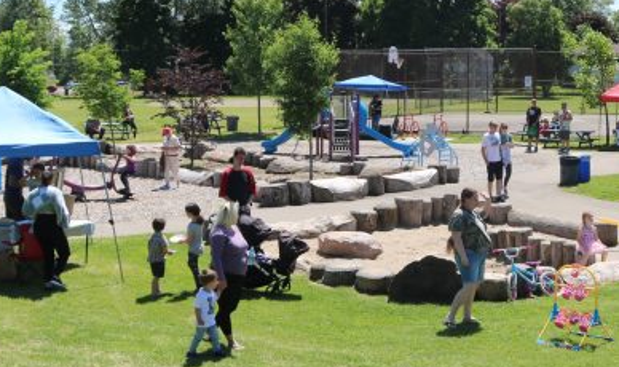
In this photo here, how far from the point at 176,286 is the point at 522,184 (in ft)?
41.1

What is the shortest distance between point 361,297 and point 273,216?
616 centimetres

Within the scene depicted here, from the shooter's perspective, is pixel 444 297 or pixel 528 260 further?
pixel 528 260

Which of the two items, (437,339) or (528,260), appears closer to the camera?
(437,339)

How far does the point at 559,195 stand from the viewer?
22428 mm

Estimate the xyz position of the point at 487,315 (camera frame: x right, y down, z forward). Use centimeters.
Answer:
(220, 163, 1243)

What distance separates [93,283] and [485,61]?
36961mm

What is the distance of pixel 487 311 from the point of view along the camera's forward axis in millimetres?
12598

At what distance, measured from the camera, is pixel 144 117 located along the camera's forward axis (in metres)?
49.6

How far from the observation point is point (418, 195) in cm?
2234

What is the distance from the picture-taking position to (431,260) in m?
13.2

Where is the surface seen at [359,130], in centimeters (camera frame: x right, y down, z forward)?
(159, -169, 3179)

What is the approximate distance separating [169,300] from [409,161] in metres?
15.8

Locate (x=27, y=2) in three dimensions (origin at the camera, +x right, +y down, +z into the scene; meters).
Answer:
(-21.13, -13.71, 77.64)

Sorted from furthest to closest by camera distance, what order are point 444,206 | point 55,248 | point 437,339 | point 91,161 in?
point 91,161
point 444,206
point 55,248
point 437,339

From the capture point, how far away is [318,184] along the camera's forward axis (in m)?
21.7

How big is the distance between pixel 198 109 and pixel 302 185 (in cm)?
1285

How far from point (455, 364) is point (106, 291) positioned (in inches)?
217

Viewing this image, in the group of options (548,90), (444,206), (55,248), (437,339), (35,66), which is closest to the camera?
(437,339)

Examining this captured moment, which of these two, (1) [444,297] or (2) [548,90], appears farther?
(2) [548,90]

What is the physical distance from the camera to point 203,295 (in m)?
10.5

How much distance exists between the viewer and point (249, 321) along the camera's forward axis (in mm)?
12321

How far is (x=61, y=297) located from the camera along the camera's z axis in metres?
13.4
